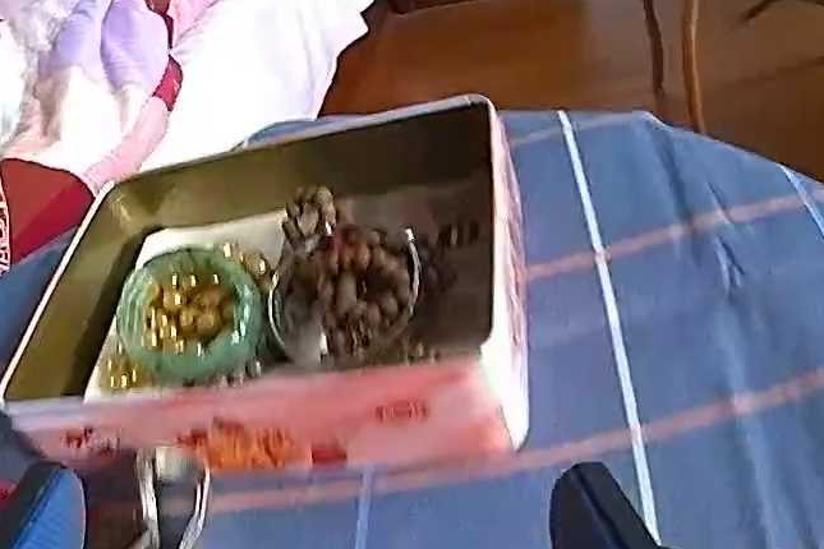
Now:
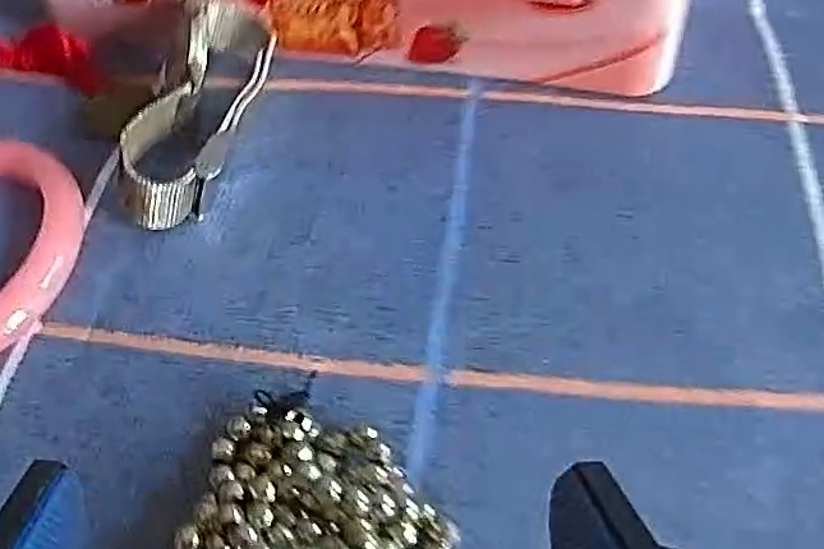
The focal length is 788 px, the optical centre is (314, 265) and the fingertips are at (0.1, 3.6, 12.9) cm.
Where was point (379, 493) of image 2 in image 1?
out of view
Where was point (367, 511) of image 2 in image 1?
out of view
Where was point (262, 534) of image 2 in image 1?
out of view
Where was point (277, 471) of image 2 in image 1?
out of view
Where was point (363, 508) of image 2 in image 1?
out of view
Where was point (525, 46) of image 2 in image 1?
[394, 445]
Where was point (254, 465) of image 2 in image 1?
out of view
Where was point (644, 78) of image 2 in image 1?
[500, 438]
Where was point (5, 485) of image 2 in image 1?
out of view
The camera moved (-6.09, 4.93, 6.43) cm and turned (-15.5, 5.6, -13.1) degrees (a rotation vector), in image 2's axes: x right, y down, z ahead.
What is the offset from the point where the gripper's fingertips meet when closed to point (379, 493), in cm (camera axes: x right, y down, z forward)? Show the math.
In image 1: out of view, so can't triangulate
Depth ≈ 13.3 cm
Right of the camera ≈ 1.1 cm
Down from the camera ≈ 4.0 cm
Offset = (right, down, depth) − fingertips = (1.1, 4.0, 13.3) − (0.1, 3.6, 12.9) = (1.0, 0.4, 0.4) cm
Would the fingertips close on that exact spot? yes
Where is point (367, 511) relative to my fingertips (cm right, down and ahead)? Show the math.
In image 1: out of view, so can't triangulate
Depth ≈ 13.0 cm
Right of the camera = (x − centre x) × depth / focal length = (367 − 314) × 13.0 / 788 = 0.9 cm
Down from the camera = (y − centre y) × depth / focal length = (511 − 265) × 13.0 / 788 = 4.1 cm
Offset = (right, down, depth) − fingertips = (0.9, 4.1, 13.0) − (0.1, 3.6, 12.9) = (0.8, 0.5, 0.1) cm
Would the fingertips close on that exact spot? yes
